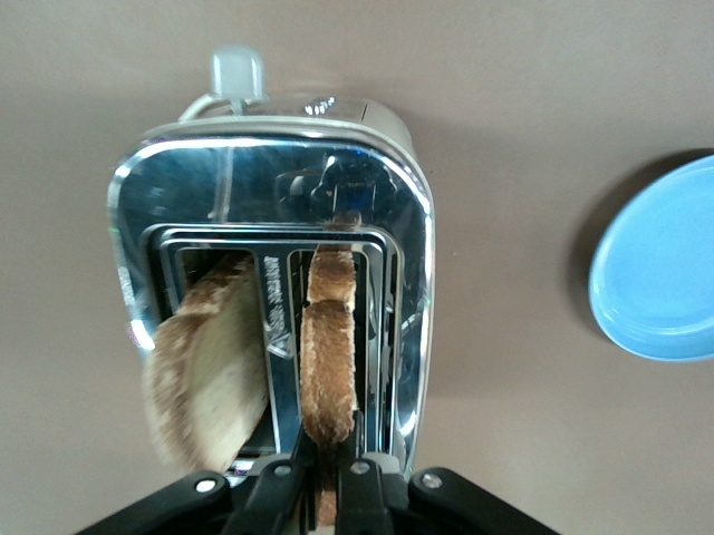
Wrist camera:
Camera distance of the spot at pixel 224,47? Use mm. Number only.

324

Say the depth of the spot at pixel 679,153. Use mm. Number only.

349

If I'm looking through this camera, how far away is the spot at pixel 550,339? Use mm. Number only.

431

